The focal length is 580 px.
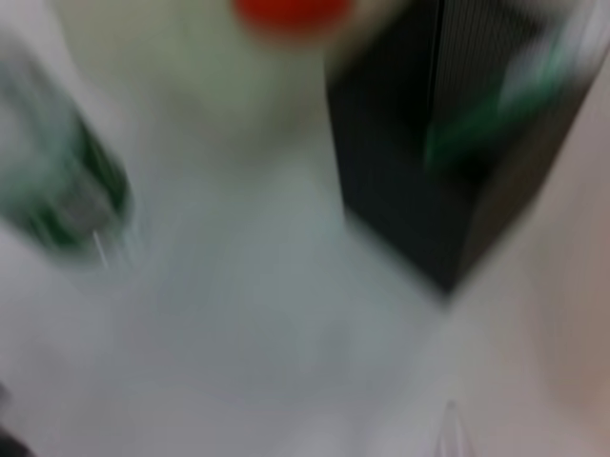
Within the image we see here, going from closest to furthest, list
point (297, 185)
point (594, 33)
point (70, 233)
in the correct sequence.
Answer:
point (594, 33)
point (70, 233)
point (297, 185)

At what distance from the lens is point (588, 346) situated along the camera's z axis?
26.2 cm

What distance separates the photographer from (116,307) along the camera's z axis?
0.296 meters

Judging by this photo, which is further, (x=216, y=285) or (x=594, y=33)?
(x=216, y=285)

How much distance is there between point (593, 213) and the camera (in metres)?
0.280

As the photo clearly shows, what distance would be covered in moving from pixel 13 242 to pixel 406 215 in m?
0.216

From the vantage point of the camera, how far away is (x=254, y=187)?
1.010ft

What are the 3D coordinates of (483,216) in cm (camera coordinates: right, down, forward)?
(6.3, -0.5, 21.2)

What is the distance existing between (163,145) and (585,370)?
0.789 feet

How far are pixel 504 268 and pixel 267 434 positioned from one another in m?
0.136

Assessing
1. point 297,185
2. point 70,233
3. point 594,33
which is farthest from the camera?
point 297,185

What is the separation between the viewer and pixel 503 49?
198 mm

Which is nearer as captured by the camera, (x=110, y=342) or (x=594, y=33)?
(x=594, y=33)

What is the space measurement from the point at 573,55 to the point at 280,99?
172 mm

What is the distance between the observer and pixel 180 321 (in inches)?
11.40

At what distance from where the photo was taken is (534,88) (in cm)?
18.7

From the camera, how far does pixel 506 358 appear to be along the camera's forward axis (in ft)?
0.867

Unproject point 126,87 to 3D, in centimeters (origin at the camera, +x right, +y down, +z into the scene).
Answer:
(-10.8, -8.3, 33.8)

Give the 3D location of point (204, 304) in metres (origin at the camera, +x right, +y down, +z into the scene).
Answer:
(-0.054, 0.037, 0.291)

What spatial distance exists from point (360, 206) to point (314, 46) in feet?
0.354

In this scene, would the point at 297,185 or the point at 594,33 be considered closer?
the point at 594,33

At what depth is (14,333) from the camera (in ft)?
0.983

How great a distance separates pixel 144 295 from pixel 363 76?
0.166 metres
